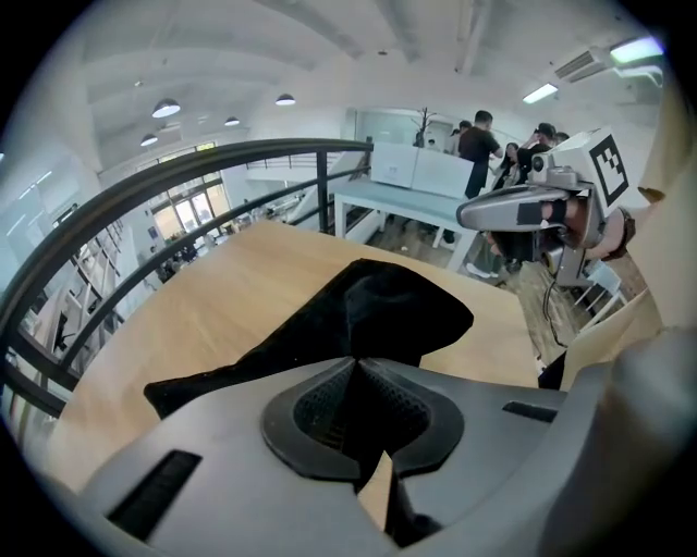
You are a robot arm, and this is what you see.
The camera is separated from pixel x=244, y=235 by 438 mm.
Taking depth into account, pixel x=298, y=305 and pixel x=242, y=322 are 100 mm apart.
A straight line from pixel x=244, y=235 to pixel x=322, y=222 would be 716 mm long.
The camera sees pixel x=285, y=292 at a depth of 290 mm.
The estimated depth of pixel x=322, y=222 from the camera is 1098 mm.
